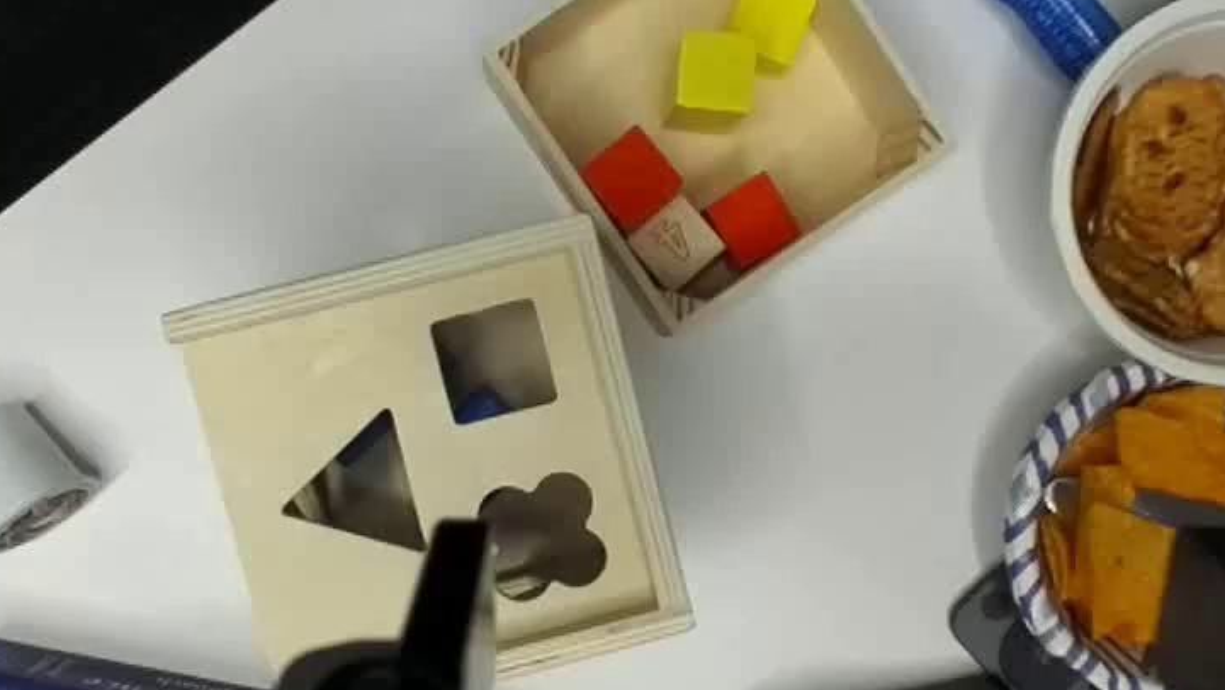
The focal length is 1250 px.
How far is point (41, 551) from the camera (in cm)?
54.1
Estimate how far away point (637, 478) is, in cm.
39.5
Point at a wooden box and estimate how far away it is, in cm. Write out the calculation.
Location: (838, 133)
Edges: (575, 203), (862, 5)
Apparent size = sqrt((862 - 575)**2 + (203 - 5)**2) = 349 px
Actual size ~ 13.5 cm
Distance from the camera = focal length * actual size / apparent size = 1250 * 13.5 / 349 = 48.4 cm
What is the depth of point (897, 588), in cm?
55.0
